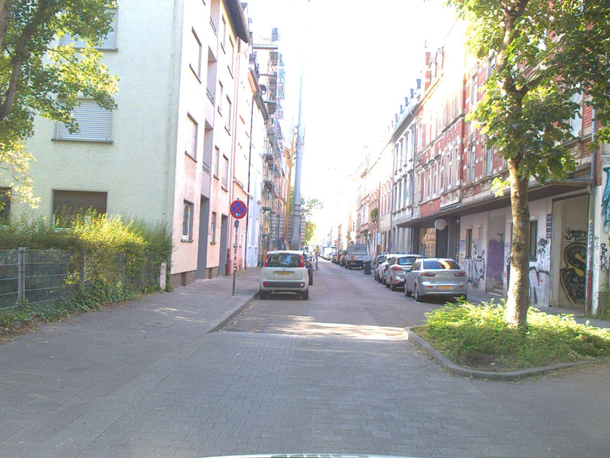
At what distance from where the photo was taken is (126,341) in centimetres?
916

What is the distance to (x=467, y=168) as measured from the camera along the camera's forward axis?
3115 cm

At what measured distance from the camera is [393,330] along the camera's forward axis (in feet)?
41.9

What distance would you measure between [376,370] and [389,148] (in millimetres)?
57520

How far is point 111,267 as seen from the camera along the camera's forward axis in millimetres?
13357

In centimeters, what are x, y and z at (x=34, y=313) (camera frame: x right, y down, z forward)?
(-433, 128, 973)

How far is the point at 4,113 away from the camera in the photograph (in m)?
9.43

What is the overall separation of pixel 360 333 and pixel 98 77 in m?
7.23

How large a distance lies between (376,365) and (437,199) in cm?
3116

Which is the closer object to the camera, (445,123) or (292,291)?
(292,291)

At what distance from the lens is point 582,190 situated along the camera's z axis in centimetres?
1798

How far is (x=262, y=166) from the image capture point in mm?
48720

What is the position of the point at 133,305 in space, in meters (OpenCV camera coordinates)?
(-3.92, 1.65, 13.95)

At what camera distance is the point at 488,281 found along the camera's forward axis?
27106 millimetres

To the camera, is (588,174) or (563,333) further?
(588,174)

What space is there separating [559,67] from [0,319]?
8.88 metres

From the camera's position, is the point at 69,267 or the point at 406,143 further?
the point at 406,143

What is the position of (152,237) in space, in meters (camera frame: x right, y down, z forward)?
(-4.24, 0.22, 16.97)

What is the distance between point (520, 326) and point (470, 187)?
21.1m

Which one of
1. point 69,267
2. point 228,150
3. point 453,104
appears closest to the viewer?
point 69,267

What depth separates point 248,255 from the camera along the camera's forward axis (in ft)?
138

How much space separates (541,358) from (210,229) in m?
18.9

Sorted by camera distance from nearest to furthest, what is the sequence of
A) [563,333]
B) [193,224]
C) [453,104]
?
1. [563,333]
2. [193,224]
3. [453,104]
